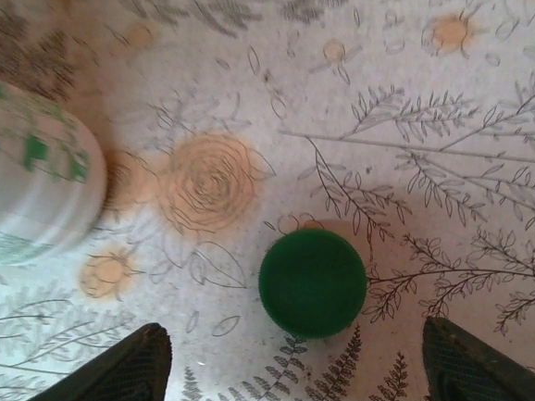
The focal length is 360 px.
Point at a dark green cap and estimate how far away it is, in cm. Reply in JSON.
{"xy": [313, 281], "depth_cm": 12.6}
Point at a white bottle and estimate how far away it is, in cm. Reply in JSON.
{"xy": [36, 191], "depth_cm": 11.4}
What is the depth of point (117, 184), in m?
0.153
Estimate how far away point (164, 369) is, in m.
0.091
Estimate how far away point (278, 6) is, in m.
0.158
